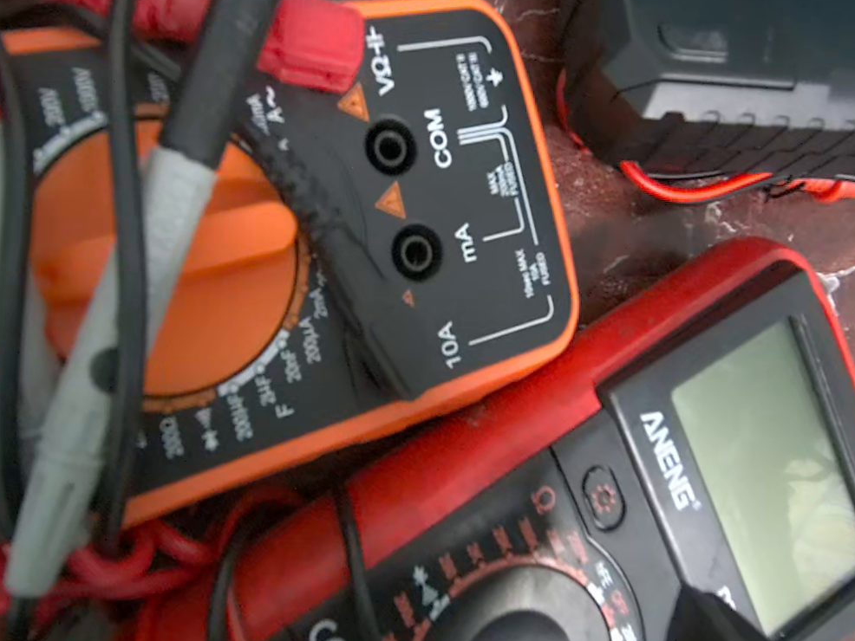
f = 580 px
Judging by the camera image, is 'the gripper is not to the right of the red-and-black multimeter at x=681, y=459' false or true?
True.
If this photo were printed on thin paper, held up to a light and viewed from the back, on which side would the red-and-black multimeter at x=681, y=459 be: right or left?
Left.
